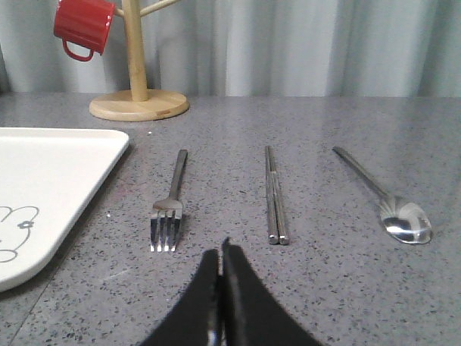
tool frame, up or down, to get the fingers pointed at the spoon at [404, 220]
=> down
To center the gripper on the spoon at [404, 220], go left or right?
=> right
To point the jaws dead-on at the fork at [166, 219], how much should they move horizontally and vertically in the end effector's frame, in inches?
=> 1.6 to the left and 2.3 down
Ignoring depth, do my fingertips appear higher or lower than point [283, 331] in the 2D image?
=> higher
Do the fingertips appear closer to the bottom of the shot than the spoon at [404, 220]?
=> yes
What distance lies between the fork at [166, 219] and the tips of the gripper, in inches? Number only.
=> 6.6
